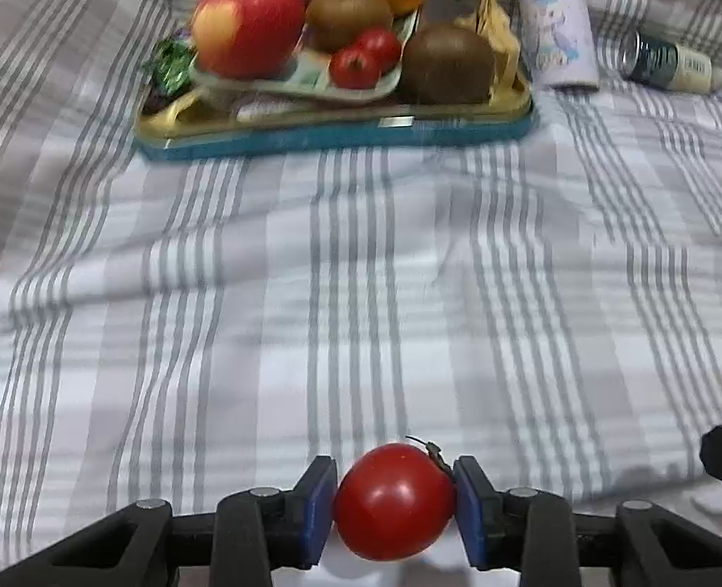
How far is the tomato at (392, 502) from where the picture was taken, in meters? Roughly 0.126 m.
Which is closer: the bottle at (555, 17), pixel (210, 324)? That would be pixel (210, 324).
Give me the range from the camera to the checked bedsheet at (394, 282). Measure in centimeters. About 30.4 cm.
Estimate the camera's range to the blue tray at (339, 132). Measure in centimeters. Estimated at 36.0 cm.
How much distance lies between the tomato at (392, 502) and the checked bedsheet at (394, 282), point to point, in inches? Close to 7.4 in.
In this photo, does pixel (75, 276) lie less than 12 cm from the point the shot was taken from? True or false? False.
